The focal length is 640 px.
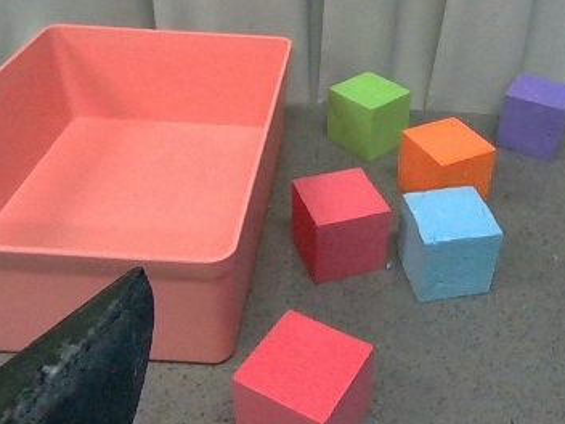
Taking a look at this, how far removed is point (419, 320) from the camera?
1.549 ft

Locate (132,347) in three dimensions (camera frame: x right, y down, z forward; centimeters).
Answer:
(-2.1, 1.9, 9.5)

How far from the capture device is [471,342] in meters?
0.453

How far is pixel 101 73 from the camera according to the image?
67.8cm

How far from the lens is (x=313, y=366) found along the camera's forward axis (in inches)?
14.47

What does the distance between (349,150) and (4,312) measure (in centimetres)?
35.9

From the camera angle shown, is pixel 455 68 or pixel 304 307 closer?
pixel 304 307

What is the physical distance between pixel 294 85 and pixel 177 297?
39.8cm

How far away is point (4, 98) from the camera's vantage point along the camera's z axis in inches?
22.79

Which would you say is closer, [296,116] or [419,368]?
[419,368]

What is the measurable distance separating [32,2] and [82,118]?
150 mm

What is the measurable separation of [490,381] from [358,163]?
280 mm

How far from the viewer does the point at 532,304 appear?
48.2 centimetres

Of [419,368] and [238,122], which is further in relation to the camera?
[238,122]

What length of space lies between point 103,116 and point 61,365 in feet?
2.174

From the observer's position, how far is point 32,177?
624mm

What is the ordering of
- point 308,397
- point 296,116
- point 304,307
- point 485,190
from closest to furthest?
point 308,397 → point 304,307 → point 485,190 → point 296,116

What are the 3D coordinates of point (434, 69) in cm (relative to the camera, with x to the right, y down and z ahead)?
(17.0, -15.9, 70.0)

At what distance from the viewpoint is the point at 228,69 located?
65.8 cm

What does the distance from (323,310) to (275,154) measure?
6.31 inches

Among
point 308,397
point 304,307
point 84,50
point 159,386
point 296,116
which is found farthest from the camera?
point 296,116

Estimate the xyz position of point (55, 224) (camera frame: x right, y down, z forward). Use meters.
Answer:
(-0.191, 0.009, 0.570)

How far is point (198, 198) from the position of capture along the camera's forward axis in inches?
23.44
